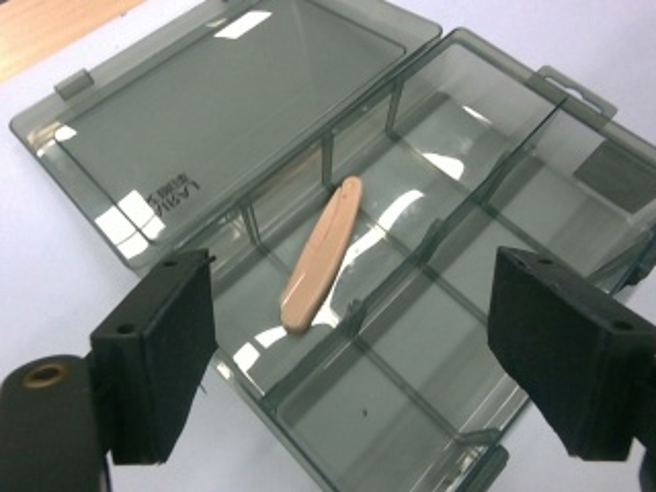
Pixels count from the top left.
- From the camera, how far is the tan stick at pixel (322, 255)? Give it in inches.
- About 8.0 in
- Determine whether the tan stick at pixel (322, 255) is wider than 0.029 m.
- No
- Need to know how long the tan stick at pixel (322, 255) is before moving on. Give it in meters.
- About 0.080 m
